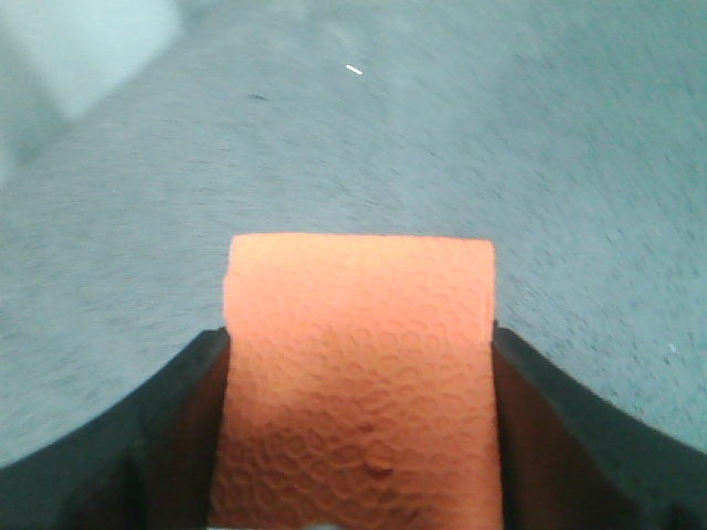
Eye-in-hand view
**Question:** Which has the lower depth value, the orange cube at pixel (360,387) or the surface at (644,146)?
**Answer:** The orange cube at pixel (360,387).

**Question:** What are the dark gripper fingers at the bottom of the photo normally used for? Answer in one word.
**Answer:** Grasping

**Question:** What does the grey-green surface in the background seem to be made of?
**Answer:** It's too blurry to be sure, but it looks like a hard, speckled floor material or a carpet.

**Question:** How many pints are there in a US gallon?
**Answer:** 8 pints

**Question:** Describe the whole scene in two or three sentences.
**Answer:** An orange block with a dimpled, bumpy texture is between two dark gripper fingers at the bottom of the view. Behind it is a blurry grey-green surface with a few small specks on it. A paler area shows in the top left corner.

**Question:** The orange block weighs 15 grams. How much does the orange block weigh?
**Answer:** 15 grams

